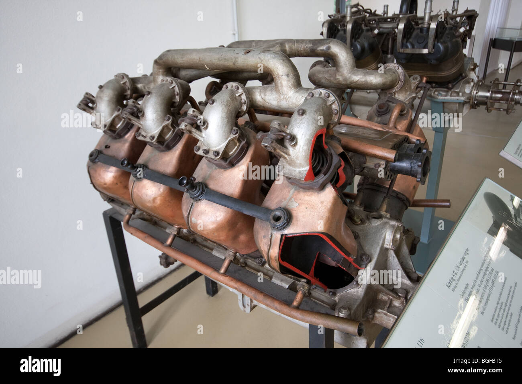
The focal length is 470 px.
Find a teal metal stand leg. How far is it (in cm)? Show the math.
Position in the image: (433, 170)
Opposite edges: (426, 242), (441, 103)
Span in pixels = sqrt((441 - 426)**2 + (242 - 103)**2) = 140 px
Actual span ~ 48.6 cm
Depth = focal length * actual span / span in pixels = 470 * 48.6 / 140 = 163.2 cm
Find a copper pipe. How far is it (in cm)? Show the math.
Position in the image: (248, 289)
Opposite edges: (123, 226), (359, 335)
Span in pixels = sqrt((359 - 123)**2 + (335 - 226)**2) = 260 px
Actual span ~ 46.8 cm
Depth = focal length * actual span / span in pixels = 470 * 46.8 / 260 = 84.6 cm
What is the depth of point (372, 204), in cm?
93.0
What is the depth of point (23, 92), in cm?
117.7
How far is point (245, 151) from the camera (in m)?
0.857
